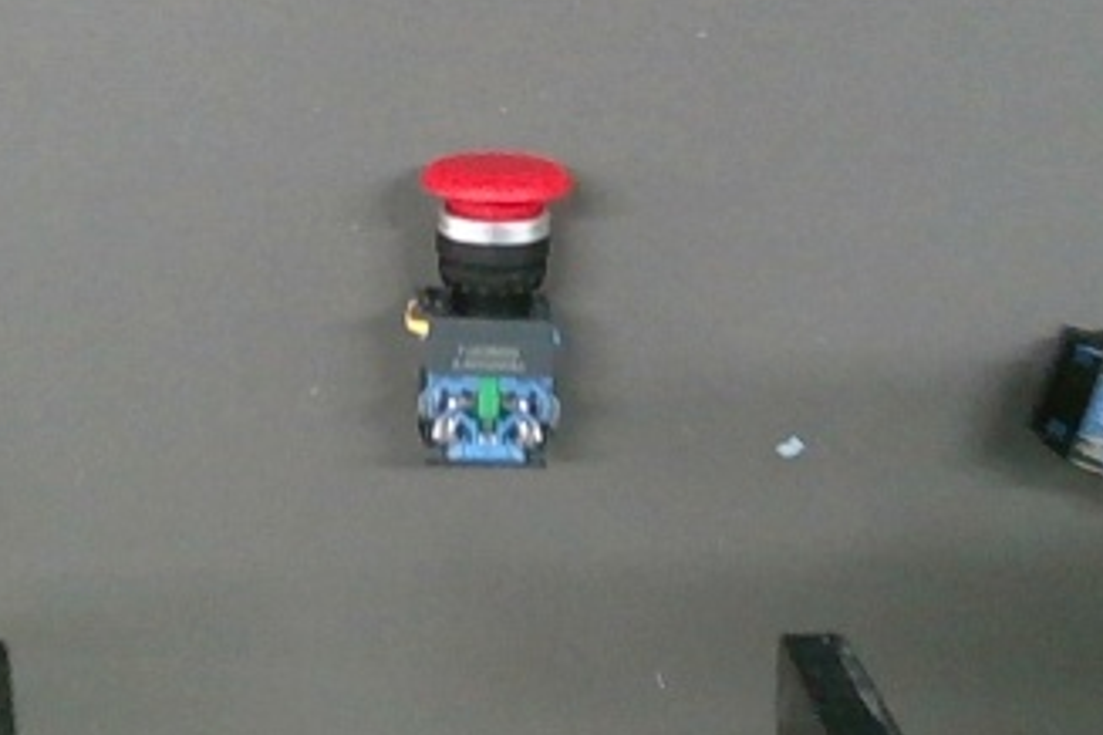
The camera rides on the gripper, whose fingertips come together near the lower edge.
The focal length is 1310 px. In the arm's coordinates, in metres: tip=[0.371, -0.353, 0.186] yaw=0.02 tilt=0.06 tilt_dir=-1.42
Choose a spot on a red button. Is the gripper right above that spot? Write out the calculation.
Red button: pixel (490, 321)
Spot straight below the gripper: (437, 370)
Offset right in the picture: about 0.014 m
Offset up in the picture: about 0.012 m
Picture right, in the arm's axes = (cos(yaw), sin(yaw)) = (cos(0.02), sin(0.02)) = (1.000, 0.020)
Picture up, in the arm's axes = (-sin(yaw), cos(yaw)) = (-0.020, 1.000)
Move = offset right * picture right + offset up * picture up = 0.014 * (1.000, 0.020) + 0.012 * (-0.020, 1.000) = (0.014, 0.012) m
New position = tip + move = (0.371, -0.353) + (0.014, 0.012) = (0.385, -0.341) m
Length of the move = sqrt(0.014^2 + 0.012^2) = 0.018 m
Lined up (within 0.02 m)? 0.018 < 0.02, so yes
